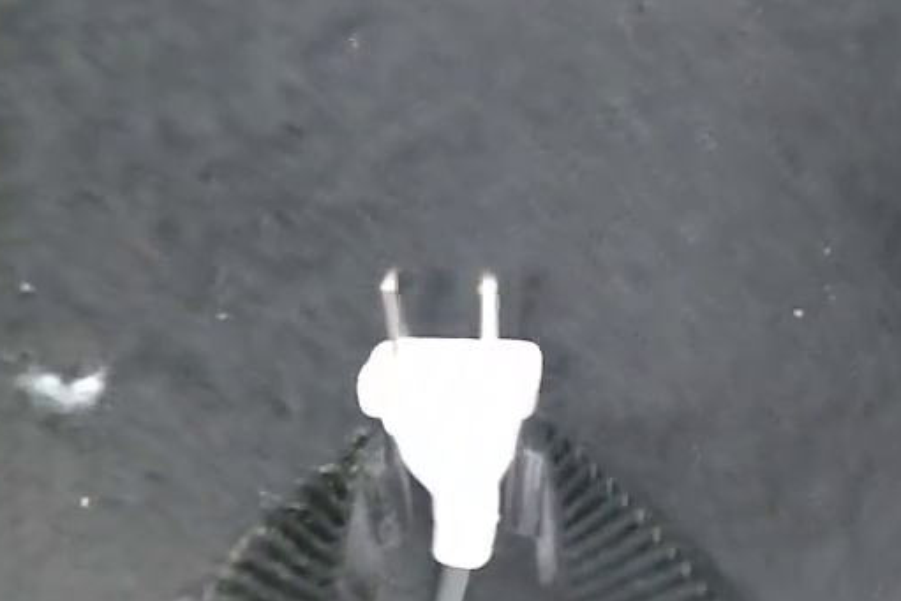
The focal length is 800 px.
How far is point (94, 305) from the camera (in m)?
0.110
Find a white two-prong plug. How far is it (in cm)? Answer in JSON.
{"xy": [454, 399], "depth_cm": 11.1}
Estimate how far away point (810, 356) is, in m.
0.126
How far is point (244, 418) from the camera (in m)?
0.119
